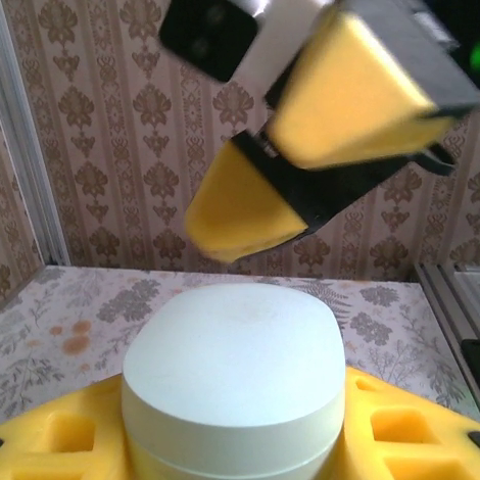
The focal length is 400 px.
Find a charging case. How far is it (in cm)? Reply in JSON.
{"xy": [233, 395], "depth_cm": 5.6}
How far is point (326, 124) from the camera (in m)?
0.106
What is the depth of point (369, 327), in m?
0.590
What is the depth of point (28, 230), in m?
0.790
